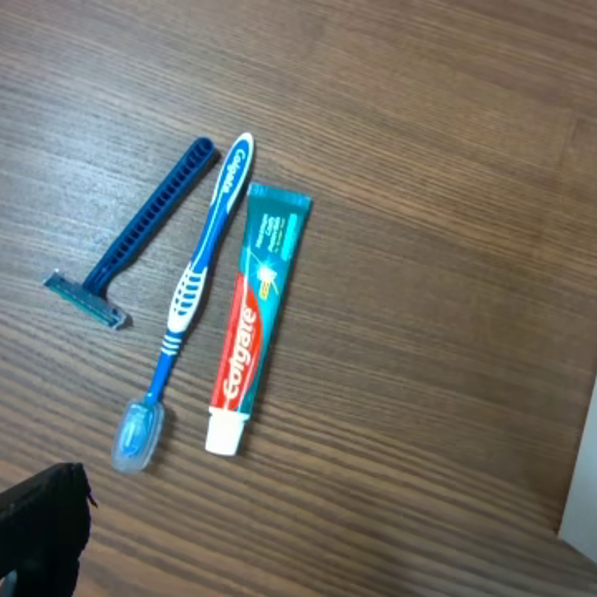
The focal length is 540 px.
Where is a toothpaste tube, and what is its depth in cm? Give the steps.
Location: (277, 208)
Edge pixels: (225, 454), (281, 189)
Span in pixels = √((281 - 225)² + (454 - 189)²) = 271 px
True span ≈ 14.3 cm
Distance = focal length · true span / span in pixels = 540 · 14.3 / 271 = 28.5 cm
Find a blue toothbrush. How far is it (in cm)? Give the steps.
Location: (145, 413)
Edge pixels: (126, 471), (239, 136)
Span in pixels = √((239 - 126)² + (471 - 136)²) = 354 px
True span ≈ 18.5 cm
Distance = focal length · true span / span in pixels = 540 · 18.5 / 354 = 28.2 cm
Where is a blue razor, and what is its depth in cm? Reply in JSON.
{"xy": [87, 292], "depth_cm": 27.7}
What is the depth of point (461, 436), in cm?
30.2
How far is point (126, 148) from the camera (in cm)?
29.6
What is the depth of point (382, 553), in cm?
29.2
